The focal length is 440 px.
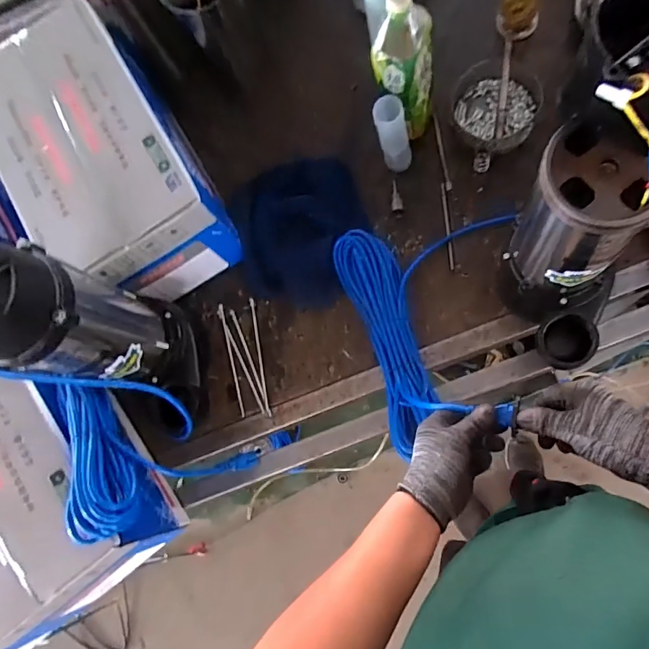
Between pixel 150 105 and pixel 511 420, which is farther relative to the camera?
pixel 150 105

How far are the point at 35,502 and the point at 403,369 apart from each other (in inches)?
19.93

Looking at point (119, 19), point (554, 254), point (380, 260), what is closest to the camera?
point (554, 254)

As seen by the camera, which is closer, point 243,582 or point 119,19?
point 119,19

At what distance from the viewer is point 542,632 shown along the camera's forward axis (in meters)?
0.23

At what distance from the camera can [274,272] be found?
30.30 inches

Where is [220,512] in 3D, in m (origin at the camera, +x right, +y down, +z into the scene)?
(-0.333, 0.634, 1.463)

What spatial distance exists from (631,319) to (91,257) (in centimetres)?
76.1

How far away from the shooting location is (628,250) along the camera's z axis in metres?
0.64

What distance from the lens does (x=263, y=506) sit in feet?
4.78

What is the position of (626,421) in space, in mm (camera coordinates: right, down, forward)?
(285, 91, 370)

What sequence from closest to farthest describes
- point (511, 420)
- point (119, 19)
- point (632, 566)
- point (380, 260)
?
point (632, 566) → point (511, 420) → point (380, 260) → point (119, 19)

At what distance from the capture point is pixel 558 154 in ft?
1.38

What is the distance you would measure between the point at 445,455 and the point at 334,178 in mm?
532

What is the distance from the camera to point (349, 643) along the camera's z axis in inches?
14.00

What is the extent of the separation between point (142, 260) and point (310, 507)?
1042mm

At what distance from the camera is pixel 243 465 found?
2.267 ft

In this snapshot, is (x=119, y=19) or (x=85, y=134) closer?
(x=85, y=134)

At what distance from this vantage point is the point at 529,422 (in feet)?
1.41

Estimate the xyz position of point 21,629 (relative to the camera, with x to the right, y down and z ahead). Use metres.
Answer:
(-0.372, 0.385, 0.567)

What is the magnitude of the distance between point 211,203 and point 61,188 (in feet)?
0.64

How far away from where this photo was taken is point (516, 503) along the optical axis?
1.472ft

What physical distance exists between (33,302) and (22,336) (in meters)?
0.04
